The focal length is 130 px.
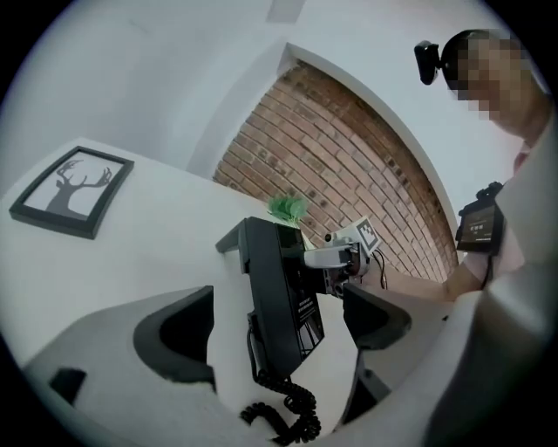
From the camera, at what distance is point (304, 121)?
0.551 m

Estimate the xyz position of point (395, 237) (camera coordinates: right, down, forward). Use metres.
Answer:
(0.705, 0.099, 0.640)

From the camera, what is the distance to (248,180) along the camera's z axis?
0.683 metres

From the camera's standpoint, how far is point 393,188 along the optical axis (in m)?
0.567

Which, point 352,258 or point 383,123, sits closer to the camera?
point 352,258

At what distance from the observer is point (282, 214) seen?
48.6 centimetres

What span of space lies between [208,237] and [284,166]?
533 mm

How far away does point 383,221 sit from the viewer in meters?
0.628

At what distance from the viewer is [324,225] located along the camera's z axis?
689mm

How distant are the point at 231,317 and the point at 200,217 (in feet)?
0.635

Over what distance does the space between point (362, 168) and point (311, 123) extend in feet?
1.111

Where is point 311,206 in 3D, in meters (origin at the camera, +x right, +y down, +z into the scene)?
(0.171, -0.079, 0.671)

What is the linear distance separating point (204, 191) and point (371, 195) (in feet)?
2.442

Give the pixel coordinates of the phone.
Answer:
[277,293]

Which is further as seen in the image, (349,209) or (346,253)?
(349,209)

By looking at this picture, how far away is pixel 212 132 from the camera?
0.500 metres

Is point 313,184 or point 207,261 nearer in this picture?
point 207,261

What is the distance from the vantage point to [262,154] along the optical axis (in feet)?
2.072
